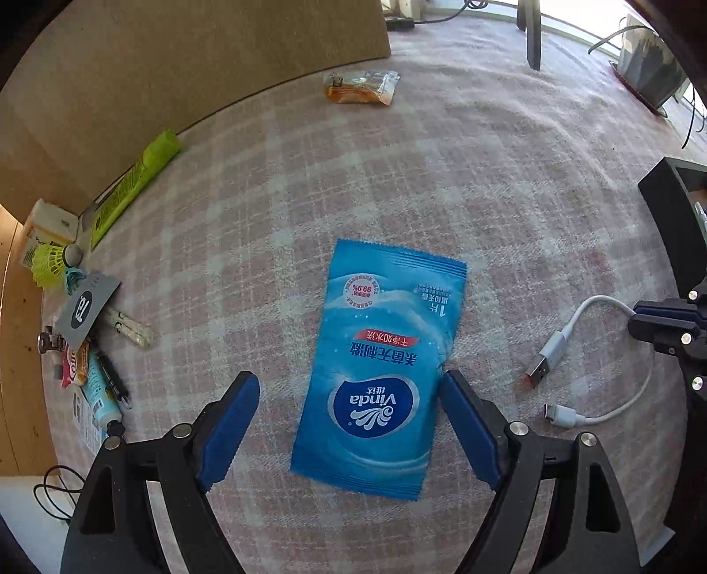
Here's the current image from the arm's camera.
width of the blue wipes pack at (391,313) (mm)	58
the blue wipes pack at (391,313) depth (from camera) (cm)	12.5
